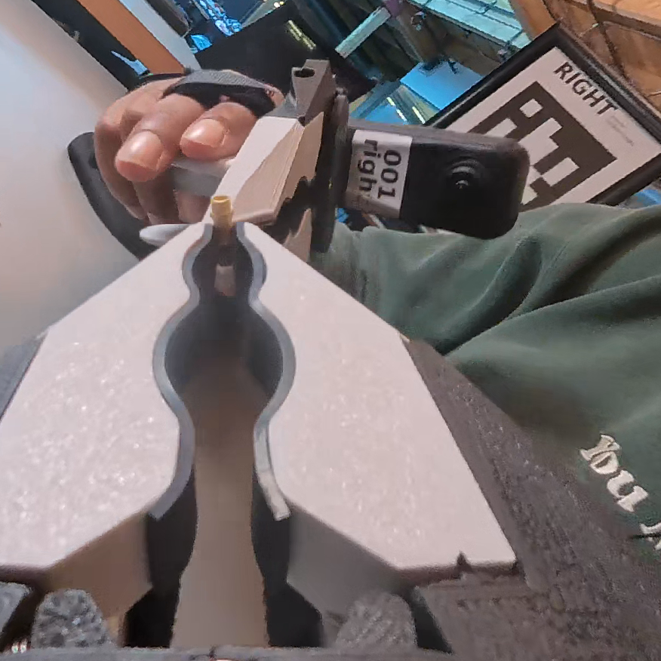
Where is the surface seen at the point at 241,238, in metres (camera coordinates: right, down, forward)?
(-0.019, -0.019, 0.122)

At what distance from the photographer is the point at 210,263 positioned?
0.12 metres

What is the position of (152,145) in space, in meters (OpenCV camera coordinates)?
(-0.061, -0.062, 0.189)

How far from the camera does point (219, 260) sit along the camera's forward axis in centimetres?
12.9

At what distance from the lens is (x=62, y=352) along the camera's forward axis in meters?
0.09

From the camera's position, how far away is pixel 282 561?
76 mm

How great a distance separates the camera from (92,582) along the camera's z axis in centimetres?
6.4

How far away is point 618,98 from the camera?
2.665ft

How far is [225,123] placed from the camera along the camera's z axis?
203 millimetres

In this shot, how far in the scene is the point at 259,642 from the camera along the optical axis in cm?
23.6

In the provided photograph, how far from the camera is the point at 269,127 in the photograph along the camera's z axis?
19.9 cm
